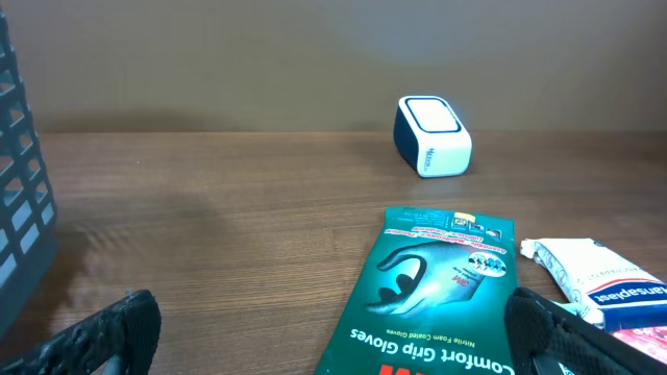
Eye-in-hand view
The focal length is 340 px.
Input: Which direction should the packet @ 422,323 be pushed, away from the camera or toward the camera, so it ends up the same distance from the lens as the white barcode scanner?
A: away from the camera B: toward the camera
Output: A: away from the camera
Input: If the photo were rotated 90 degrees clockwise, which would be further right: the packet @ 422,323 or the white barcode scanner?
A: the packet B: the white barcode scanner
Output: B: the white barcode scanner
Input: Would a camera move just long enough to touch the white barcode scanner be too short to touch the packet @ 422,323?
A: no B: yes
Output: A: no
